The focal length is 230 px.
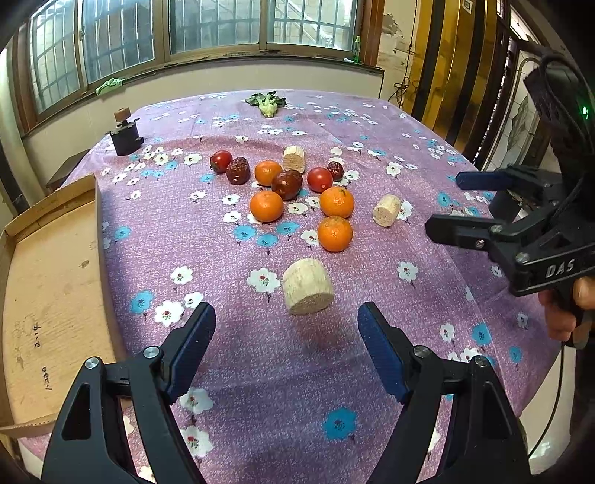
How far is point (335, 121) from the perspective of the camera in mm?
451

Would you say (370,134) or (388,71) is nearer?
(370,134)

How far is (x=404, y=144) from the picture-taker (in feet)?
1.338

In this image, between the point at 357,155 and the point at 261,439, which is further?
the point at 357,155

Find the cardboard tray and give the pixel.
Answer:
[45, 283]

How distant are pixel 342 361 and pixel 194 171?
0.292 m

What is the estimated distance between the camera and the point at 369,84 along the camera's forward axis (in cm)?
117.6

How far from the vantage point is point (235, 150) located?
1.086 feet

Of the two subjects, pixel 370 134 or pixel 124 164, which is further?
pixel 370 134

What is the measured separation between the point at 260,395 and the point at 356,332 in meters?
0.083

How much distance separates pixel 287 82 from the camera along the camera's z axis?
3.731ft

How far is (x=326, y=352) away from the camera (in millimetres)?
148

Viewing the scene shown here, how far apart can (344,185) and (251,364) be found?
0.235 metres

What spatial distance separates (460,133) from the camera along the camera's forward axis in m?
1.106

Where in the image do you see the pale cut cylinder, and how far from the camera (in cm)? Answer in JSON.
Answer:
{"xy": [307, 287], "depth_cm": 14.9}

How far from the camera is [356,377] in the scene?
134mm

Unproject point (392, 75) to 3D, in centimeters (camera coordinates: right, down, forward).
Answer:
(71.7, -113.3, 110.9)

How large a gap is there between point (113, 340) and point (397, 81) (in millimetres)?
1783

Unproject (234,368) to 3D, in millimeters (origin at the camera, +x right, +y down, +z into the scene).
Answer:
(-35, 83, 136)
